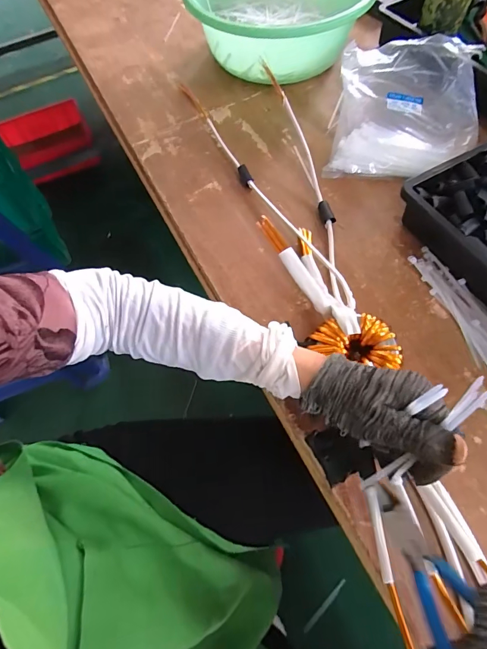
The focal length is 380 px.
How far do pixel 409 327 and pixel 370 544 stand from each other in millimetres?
219

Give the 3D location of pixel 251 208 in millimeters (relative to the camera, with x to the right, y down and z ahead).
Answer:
(11, -165, 510)

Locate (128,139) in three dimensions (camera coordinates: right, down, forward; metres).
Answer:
(-0.186, -0.298, 0.568)

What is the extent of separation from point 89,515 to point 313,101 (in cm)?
66.1

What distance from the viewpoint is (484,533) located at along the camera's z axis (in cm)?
35.6

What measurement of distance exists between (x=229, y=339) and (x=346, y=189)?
321 mm

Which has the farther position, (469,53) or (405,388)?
(469,53)

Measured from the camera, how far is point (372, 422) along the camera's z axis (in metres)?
0.289

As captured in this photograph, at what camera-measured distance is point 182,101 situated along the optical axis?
0.604m

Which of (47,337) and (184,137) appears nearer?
(47,337)

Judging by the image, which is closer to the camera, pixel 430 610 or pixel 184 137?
pixel 430 610

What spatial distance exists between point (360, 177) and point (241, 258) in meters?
0.215

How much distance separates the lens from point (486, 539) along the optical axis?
0.354 metres

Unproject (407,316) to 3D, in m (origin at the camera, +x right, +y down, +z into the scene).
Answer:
(0.190, -0.013, 0.442)

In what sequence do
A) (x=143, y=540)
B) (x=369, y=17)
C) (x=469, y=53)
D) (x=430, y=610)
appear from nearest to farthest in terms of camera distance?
1. (x=430, y=610)
2. (x=143, y=540)
3. (x=469, y=53)
4. (x=369, y=17)

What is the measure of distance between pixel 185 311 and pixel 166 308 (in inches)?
0.72

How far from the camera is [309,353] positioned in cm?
33.2

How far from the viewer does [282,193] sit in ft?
1.715

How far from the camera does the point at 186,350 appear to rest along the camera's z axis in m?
0.349

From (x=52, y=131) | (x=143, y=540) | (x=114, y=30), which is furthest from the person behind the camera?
(x=52, y=131)

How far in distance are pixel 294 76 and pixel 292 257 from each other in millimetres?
391

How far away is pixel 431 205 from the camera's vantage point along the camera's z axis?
0.428 metres

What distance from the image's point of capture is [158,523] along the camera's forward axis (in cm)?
43.4
